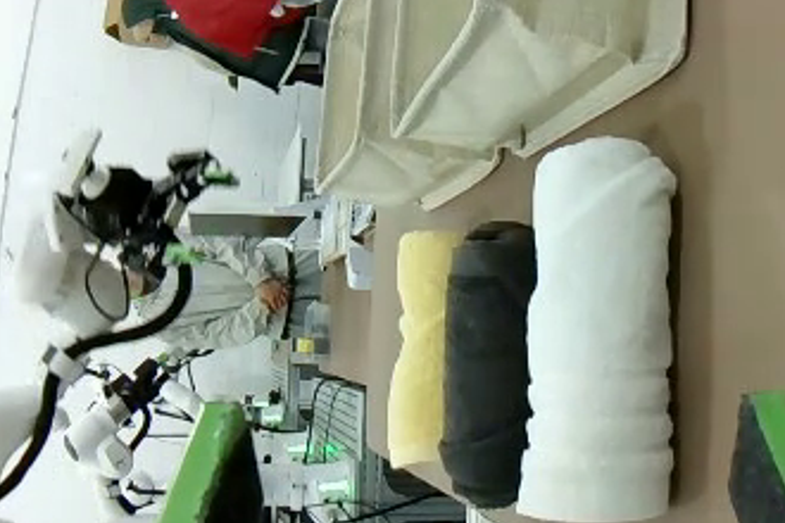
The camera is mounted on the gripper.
**Question:** How long is the white towel physically? Reply in plain English.
**Answer:** Roughly 204 millimeters at its longest.

